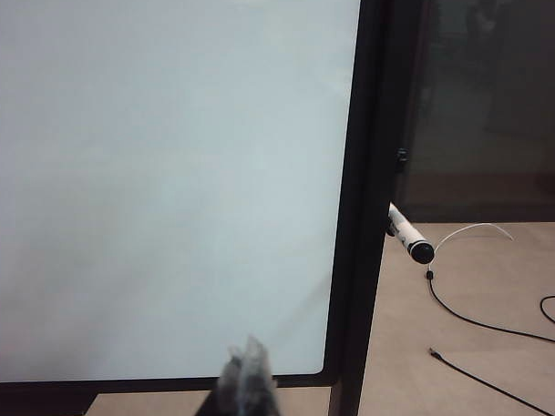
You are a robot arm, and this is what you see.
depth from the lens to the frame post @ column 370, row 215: 0.31 meters.
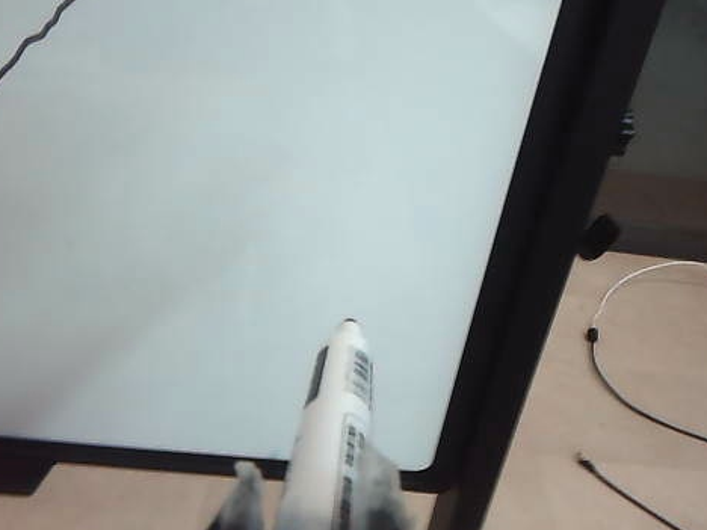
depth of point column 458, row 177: 0.31 meters.
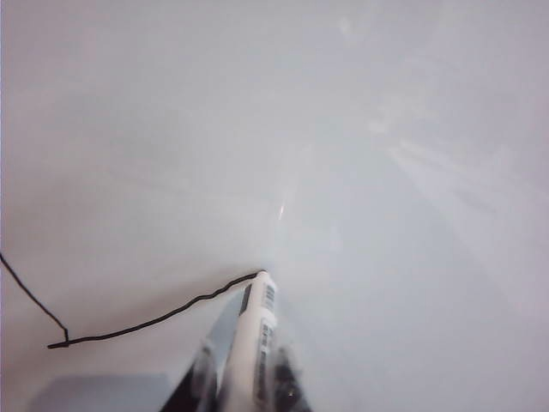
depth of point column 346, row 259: 0.19 meters.
